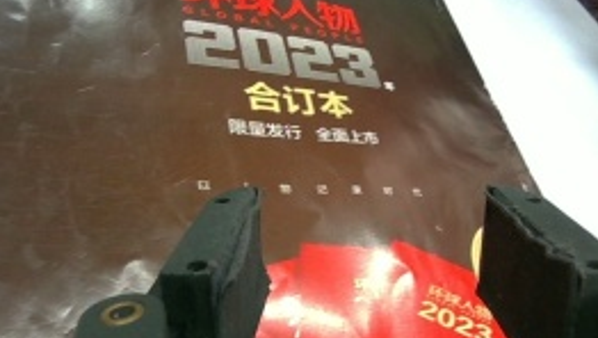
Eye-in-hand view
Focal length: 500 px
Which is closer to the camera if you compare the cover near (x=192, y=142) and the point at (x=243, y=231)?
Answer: point at (x=243, y=231)
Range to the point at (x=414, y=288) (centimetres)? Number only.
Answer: 15.4
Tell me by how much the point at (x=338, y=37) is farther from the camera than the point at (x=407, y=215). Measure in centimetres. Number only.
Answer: 4.5
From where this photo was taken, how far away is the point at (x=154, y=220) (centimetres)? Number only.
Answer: 13.6
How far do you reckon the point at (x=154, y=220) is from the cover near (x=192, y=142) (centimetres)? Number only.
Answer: 3.0
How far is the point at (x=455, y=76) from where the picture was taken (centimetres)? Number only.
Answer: 23.5
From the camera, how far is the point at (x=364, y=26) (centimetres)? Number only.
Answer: 22.8
